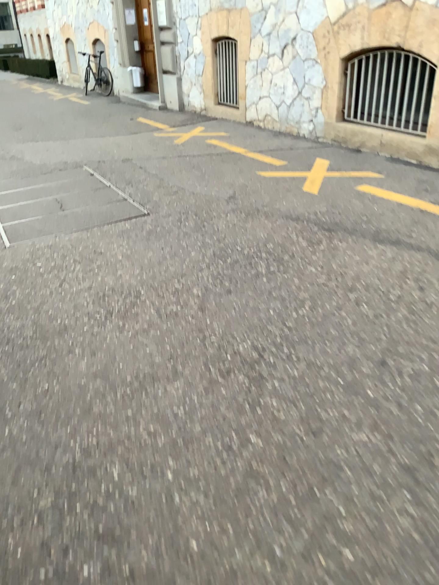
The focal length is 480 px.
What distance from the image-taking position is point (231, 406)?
1931 millimetres

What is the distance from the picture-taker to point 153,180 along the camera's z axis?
498 cm

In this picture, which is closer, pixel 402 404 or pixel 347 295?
pixel 402 404

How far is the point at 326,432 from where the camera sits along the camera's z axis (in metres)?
1.77

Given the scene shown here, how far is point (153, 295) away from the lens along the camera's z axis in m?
2.80

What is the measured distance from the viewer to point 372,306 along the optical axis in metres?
2.49

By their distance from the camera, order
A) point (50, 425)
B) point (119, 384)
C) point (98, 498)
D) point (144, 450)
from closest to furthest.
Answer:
point (98, 498) < point (144, 450) < point (50, 425) < point (119, 384)

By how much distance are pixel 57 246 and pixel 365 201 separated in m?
2.46

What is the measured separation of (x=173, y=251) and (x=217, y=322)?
3.24ft

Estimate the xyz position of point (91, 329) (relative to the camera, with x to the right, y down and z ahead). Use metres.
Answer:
(-0.67, 0.22, 2.53)

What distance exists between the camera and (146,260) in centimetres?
324

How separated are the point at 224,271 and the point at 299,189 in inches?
67.3

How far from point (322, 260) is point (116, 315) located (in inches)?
51.0

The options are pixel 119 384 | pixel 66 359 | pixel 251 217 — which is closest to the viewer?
pixel 119 384

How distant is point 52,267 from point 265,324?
5.38 feet

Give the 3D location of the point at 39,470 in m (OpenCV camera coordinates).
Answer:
(-0.64, 0.66, 1.73)

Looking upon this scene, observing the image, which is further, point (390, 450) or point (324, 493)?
point (390, 450)

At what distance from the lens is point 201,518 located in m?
1.49

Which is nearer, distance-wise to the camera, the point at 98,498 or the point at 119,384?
the point at 98,498

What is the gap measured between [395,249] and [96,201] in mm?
2773

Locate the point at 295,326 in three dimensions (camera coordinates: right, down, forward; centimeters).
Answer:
(38, 20, 239)

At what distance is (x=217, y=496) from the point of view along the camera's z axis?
1564 millimetres

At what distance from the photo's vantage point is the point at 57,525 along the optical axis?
4.99ft
